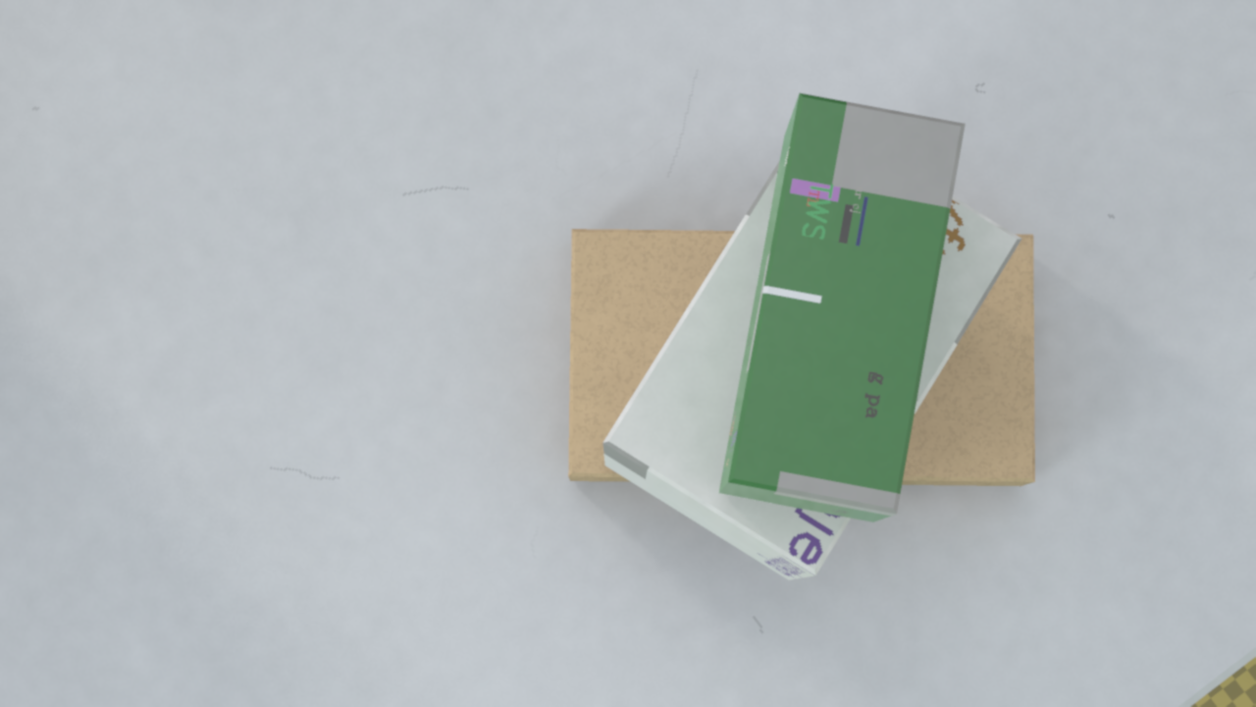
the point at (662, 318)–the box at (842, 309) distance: 11.7 cm
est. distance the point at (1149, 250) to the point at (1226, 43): 5.2 cm
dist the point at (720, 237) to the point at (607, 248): 2.5 cm
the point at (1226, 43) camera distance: 55.2 cm
